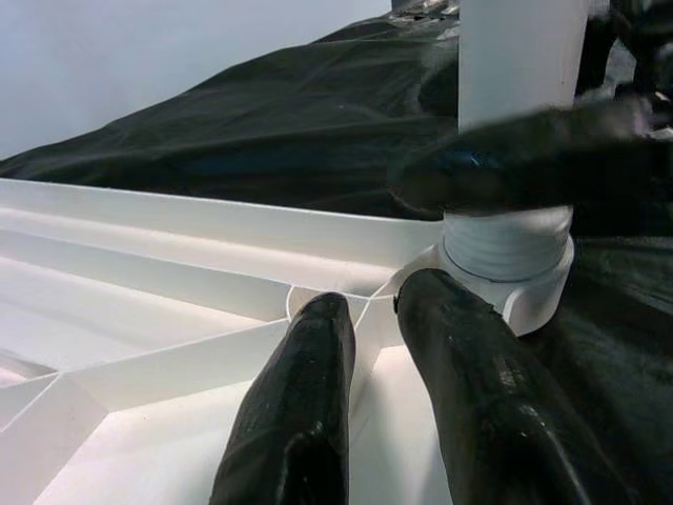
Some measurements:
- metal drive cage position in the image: metal drive cage not found
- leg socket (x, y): <509, 269>
